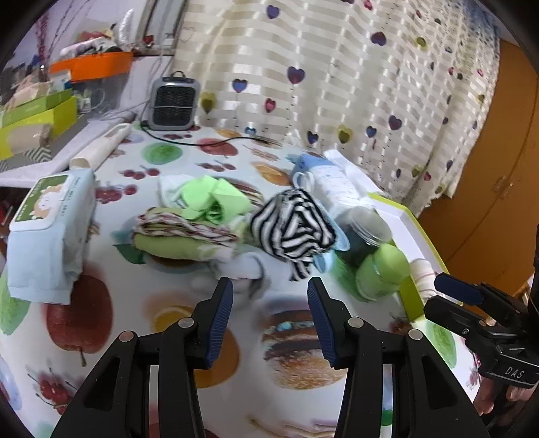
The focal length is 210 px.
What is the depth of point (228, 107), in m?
0.553
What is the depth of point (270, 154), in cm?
46.8
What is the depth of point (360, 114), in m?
0.625
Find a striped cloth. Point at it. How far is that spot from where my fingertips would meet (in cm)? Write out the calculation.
Where the fingertips would meet: pixel (268, 283), depth ~ 13.1 cm
Striped cloth: pixel (290, 228), depth ~ 18.3 cm
Ahead = object depth - fingertip depth = 18.3 - 13.1 = 5.2 cm
Right of the fingertips ~ 1.9 cm
Down from the fingertips ~ -3.5 cm
Distance = sqrt(ahead**2 + right**2 + down**2) = sqrt(5.2**2 + 1.9**2 + (-3.5)**2) = 6.5 cm
